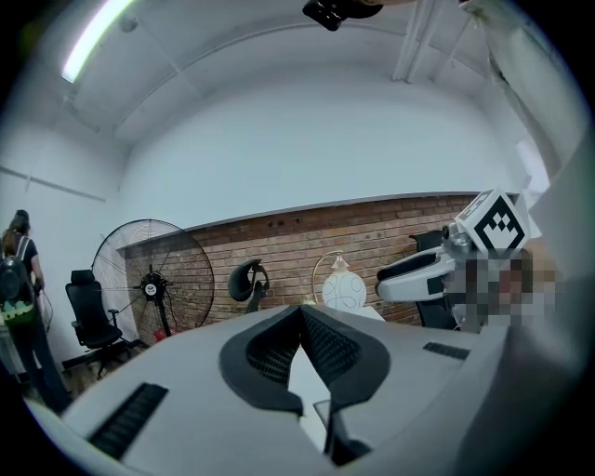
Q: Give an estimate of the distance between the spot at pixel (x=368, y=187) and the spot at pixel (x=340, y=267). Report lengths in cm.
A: about 61.3cm
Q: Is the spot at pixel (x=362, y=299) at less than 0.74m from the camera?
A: yep
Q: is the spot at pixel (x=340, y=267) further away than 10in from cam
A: yep
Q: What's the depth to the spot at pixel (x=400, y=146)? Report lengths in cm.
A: about 76.3cm
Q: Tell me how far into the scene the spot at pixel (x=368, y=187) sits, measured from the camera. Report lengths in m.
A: about 0.770m
